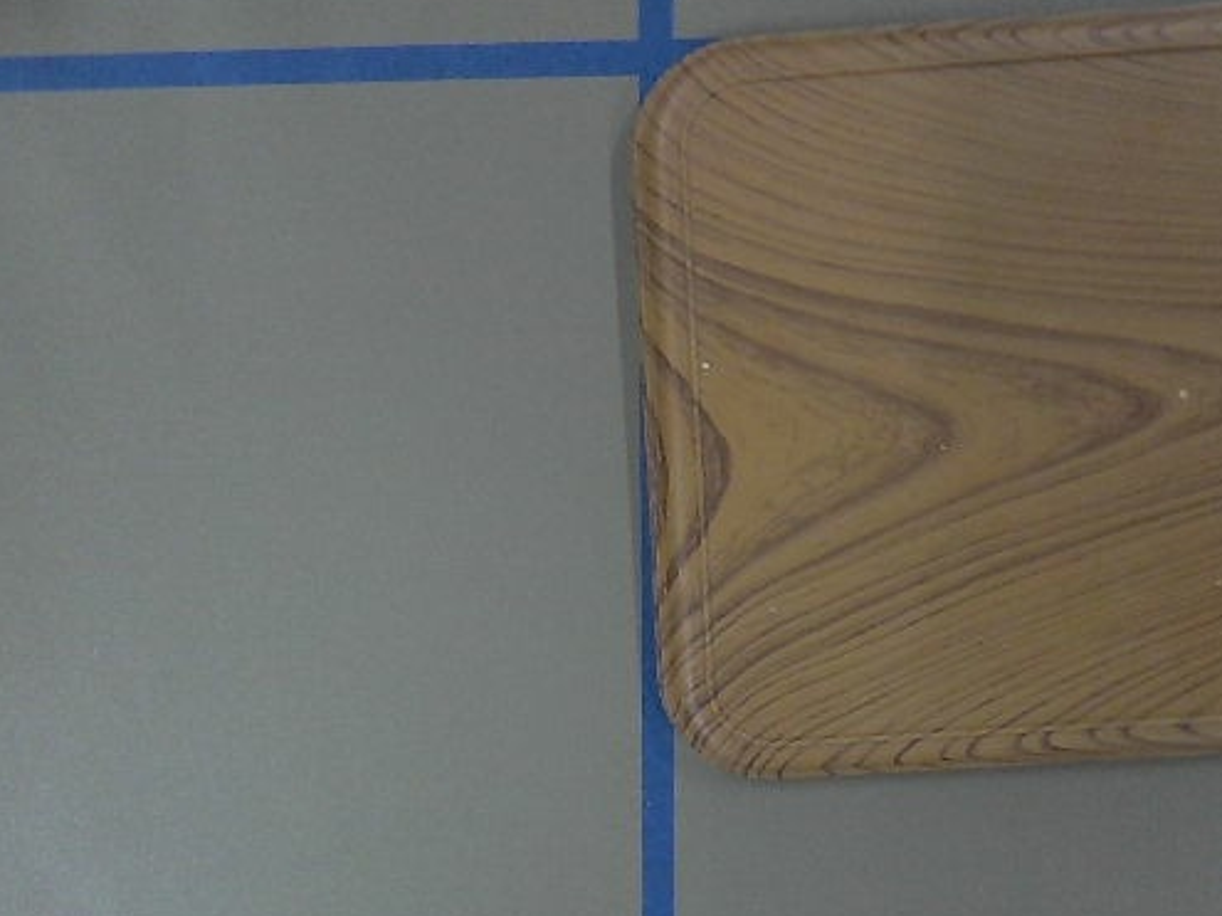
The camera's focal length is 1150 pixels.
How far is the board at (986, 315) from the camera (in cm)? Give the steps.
Actual span ≈ 21.2 cm
Opposite edges: (972, 23), (1008, 763)
Apparent span = √((1008 - 972)² + (763 - 23)²) = 741 px
Distance from the camera = focal length · actual span / apparent span = 1150 · 21.2 / 741 = 32.9 cm
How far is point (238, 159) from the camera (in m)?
0.34
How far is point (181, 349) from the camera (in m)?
0.35
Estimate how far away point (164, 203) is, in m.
0.34
